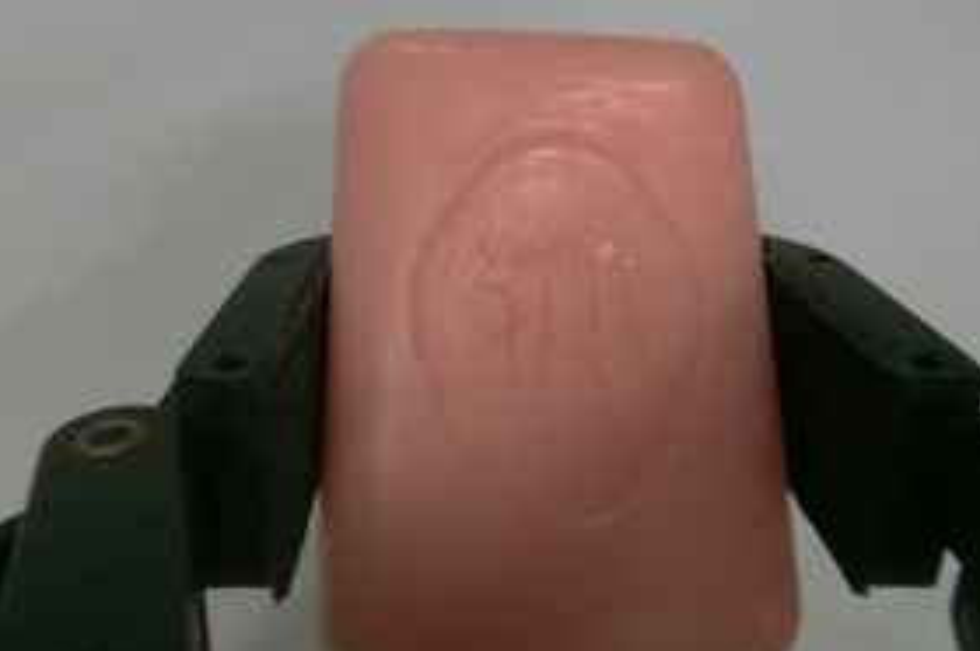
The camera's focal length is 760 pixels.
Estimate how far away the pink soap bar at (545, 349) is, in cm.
8.5
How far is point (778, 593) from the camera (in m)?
0.08
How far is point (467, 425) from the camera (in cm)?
7.9
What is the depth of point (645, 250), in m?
0.08
